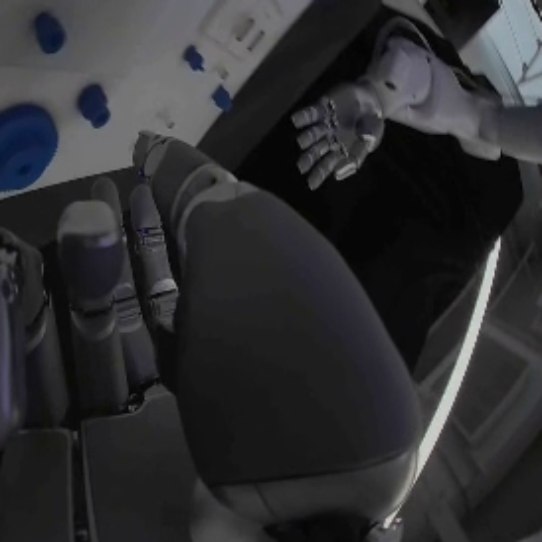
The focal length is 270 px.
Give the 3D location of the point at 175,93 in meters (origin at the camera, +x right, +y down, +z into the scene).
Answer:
(-0.099, -0.152, 0.246)

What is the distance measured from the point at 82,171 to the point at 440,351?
3117 millimetres

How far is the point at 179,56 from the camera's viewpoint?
202 millimetres

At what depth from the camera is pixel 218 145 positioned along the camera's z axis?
1.661 feet

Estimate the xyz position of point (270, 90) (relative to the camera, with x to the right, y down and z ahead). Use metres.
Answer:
(0.007, -0.282, 0.476)

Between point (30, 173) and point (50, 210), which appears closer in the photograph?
point (30, 173)

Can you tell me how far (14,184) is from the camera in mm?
124

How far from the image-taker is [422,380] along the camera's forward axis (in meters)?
2.460

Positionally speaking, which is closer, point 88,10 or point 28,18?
point 28,18

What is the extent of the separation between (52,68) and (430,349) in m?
3.198

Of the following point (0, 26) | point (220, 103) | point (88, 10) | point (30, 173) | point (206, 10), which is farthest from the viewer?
point (220, 103)

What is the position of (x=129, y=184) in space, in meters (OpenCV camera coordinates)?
(-0.195, -0.094, 0.325)

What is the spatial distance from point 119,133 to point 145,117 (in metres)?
0.032

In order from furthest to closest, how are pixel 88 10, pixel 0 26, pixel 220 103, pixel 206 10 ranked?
1. pixel 220 103
2. pixel 206 10
3. pixel 88 10
4. pixel 0 26

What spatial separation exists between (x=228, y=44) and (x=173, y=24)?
0.272 ft

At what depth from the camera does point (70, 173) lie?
19.9cm

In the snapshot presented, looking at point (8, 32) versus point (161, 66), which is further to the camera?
point (161, 66)

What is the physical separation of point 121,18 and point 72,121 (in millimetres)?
88

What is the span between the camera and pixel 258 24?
0.240 m

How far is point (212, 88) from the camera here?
300mm

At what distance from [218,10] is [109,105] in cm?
11.7

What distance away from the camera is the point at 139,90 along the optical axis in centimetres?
19.5

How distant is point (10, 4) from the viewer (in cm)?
5.1
